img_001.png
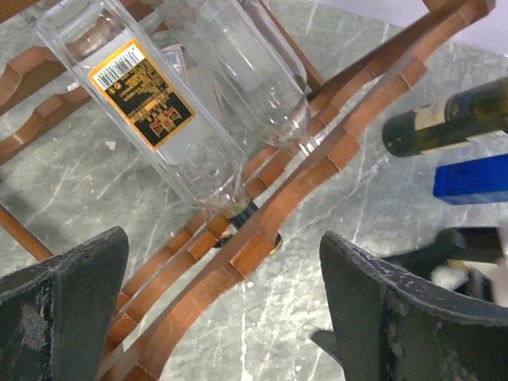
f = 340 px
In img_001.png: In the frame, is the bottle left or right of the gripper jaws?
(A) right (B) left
(A) right
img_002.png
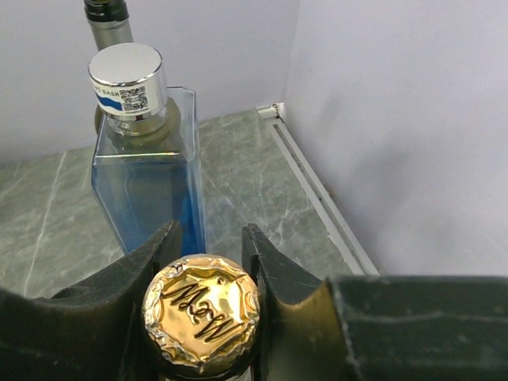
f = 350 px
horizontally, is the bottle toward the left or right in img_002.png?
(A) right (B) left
(B) left
